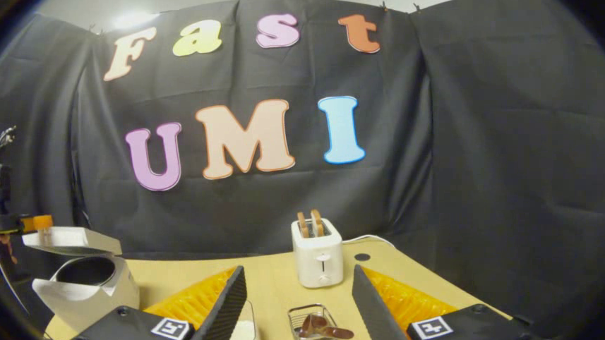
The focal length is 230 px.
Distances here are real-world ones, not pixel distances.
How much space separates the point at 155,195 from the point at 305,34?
3.410 feet

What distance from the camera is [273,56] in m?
0.865

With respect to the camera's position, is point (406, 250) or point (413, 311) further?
point (406, 250)

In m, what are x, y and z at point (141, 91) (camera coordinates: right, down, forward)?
(-0.710, -0.407, 0.761)

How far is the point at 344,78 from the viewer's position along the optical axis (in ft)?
2.992

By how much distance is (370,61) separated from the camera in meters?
0.936

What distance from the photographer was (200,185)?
0.816m

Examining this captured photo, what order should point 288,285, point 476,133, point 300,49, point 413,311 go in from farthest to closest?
point 300,49, point 476,133, point 288,285, point 413,311

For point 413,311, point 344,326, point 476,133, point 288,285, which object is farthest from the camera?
point 476,133

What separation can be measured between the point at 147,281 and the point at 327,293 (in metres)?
0.579

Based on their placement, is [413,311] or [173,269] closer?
[413,311]

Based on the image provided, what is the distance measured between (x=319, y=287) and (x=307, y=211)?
1.202 feet

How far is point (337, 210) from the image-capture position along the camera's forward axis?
86.3 centimetres

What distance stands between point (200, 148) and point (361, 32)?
100.6 cm

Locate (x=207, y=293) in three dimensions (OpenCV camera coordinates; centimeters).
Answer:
(-5.3, 7.6, 9.9)

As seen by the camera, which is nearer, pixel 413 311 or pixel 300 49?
pixel 413 311

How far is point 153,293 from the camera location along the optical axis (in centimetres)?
47.0

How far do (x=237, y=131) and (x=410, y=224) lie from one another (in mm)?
855

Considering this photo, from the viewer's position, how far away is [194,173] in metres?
0.812

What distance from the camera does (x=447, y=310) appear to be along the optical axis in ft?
0.240

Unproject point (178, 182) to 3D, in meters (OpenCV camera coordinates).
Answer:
(-0.488, 0.051, 0.803)

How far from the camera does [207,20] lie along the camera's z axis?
0.792m

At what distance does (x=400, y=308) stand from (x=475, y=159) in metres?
0.891
